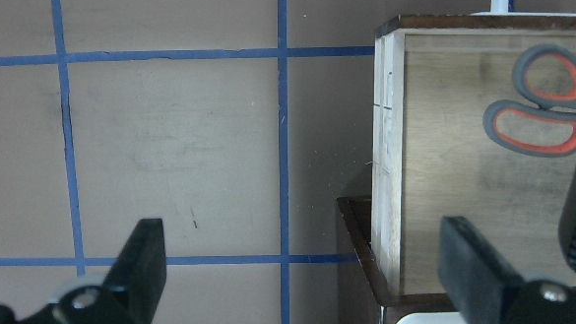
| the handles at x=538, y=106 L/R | right |
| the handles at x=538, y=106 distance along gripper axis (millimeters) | 222 |
